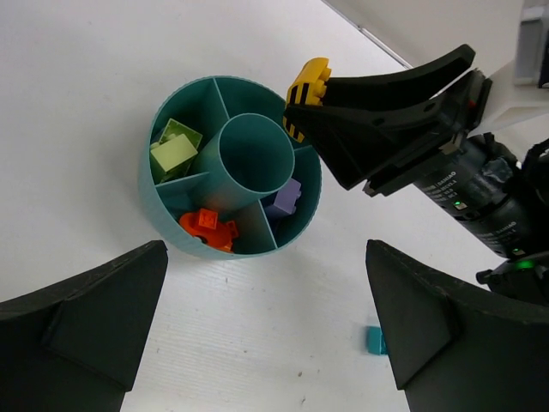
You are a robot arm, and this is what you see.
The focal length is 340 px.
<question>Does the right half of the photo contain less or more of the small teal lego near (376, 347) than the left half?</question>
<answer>more</answer>
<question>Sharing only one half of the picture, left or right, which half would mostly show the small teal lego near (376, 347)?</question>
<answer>right</answer>
